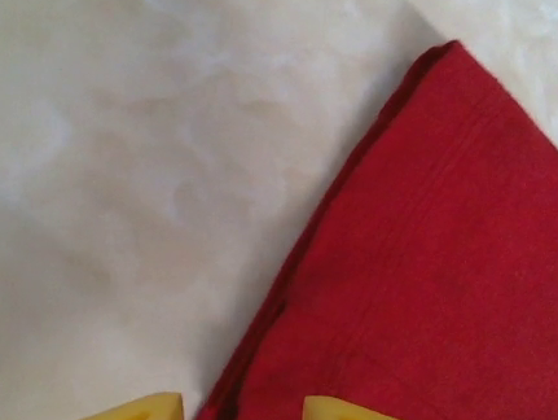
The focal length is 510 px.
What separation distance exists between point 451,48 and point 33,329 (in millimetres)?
151

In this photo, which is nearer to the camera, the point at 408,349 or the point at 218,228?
the point at 218,228

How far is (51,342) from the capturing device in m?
0.105

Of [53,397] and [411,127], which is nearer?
[53,397]

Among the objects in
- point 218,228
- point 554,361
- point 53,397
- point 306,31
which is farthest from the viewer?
point 554,361

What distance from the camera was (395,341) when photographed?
0.487 feet

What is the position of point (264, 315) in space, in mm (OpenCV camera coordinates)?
(-4, 27, 131)

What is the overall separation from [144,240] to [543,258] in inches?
5.61

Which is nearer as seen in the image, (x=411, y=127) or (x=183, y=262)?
(x=183, y=262)

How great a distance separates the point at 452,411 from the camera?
0.517ft

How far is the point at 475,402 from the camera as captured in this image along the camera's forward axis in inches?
6.42

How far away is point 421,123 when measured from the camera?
0.164 metres

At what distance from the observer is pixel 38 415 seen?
10.2 centimetres

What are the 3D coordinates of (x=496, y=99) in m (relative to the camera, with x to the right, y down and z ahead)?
(0.073, -0.037, 0.180)

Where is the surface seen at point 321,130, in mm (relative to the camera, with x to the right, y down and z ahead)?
(12, -23, 148)

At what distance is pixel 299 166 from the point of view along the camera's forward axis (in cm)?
14.3

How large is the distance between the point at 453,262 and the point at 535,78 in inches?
3.34

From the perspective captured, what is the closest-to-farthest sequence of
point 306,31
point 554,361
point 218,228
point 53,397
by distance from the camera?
point 53,397
point 218,228
point 306,31
point 554,361

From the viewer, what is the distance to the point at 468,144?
173mm

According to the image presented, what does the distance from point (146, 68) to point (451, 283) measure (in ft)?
0.363

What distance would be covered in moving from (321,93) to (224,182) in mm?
41

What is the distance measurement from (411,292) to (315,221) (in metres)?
0.038

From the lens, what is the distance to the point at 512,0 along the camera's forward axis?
0.198 meters
